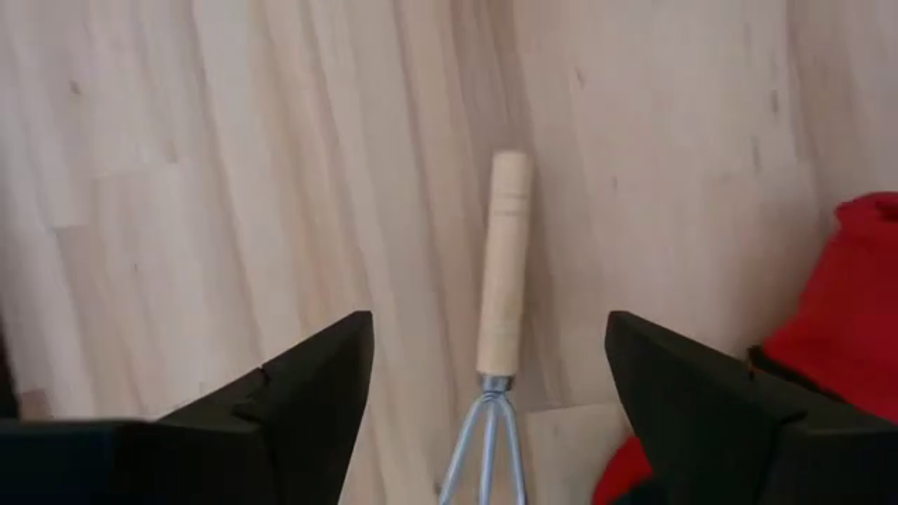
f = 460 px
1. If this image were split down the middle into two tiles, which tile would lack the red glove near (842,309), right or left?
left
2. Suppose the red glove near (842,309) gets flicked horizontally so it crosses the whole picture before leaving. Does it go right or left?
left
